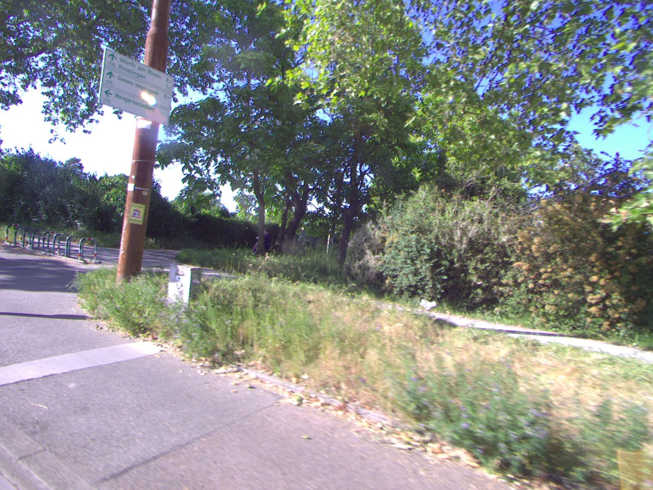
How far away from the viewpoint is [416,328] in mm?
5188

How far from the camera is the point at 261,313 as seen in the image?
565cm

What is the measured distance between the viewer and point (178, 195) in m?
11.4

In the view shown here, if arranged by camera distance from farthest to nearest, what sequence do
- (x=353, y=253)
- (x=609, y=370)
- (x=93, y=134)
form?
1. (x=93, y=134)
2. (x=353, y=253)
3. (x=609, y=370)

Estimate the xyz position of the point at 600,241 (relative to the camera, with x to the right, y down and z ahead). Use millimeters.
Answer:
(5532, -70, 7954)

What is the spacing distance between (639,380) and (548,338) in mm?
2294

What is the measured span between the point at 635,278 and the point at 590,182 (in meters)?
2.10

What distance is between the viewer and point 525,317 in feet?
27.4

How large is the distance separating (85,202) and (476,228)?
780 inches

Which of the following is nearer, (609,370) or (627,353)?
(609,370)

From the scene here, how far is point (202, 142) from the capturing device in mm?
11722

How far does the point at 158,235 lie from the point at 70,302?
47.8 ft

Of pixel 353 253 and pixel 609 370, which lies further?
pixel 353 253

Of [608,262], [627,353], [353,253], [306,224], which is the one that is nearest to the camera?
[627,353]

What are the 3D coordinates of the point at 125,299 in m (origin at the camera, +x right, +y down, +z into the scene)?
(-2.72, 0.72, 5.53)

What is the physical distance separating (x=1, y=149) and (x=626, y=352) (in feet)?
144

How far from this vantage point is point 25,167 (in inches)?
921

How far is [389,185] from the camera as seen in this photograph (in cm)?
1651

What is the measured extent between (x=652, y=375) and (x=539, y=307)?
3.89 m

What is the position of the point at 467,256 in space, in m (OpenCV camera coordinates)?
(3.17, 0.24, 8.94)

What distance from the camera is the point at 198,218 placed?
22505mm

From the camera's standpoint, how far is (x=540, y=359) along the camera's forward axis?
5.19m
